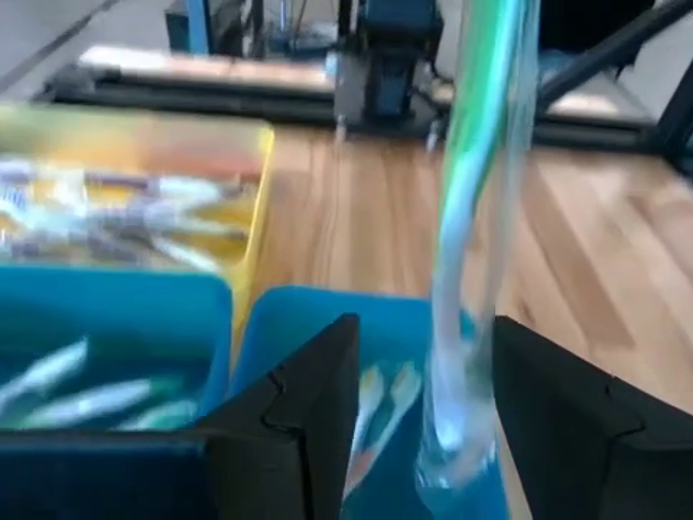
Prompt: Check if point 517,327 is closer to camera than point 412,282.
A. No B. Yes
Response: B. Yes

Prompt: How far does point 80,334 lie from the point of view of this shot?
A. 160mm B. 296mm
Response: B. 296mm

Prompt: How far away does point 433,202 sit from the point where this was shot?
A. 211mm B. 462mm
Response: B. 462mm

